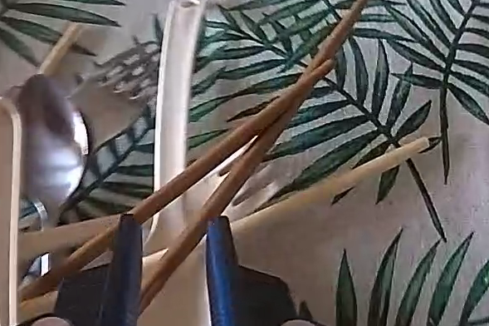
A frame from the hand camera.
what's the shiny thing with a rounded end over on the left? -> it's a metal spoon.
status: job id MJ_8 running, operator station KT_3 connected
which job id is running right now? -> MJ_8
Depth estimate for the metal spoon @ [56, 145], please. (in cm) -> approx. 17 cm
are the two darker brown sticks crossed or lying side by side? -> they're crossed over each other.
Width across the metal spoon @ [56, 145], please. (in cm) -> approx. 2 cm
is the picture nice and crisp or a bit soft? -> it's a bit soft and blurry, without much fine detail.
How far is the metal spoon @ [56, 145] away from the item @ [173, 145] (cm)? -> approx. 4 cm
